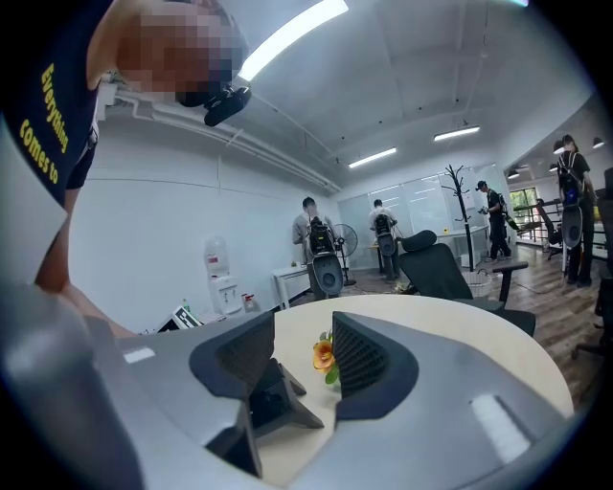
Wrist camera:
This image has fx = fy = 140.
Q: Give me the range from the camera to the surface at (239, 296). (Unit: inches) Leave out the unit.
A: 67.9
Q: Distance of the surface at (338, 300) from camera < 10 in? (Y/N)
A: N.
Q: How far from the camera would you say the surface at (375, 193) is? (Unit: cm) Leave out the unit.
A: 423.5
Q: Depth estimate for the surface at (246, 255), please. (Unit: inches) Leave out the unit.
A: 87.9
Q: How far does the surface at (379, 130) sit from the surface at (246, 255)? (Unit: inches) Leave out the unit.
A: 168.4
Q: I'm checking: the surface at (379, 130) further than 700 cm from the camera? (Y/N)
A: N.
